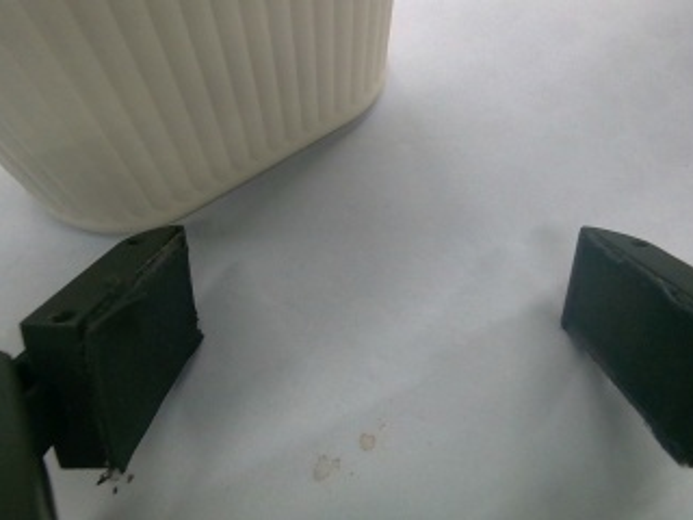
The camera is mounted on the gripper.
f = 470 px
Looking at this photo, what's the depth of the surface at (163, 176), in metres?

Roughly 0.099 meters.

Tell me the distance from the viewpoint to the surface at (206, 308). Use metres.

Roughly 0.105 meters.

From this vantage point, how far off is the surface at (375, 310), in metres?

Roughly 0.105 meters.

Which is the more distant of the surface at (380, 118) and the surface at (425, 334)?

The surface at (380, 118).

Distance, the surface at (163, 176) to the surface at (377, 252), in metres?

Roughly 0.050 meters.

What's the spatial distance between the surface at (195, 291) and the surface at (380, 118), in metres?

Roughly 0.067 meters.

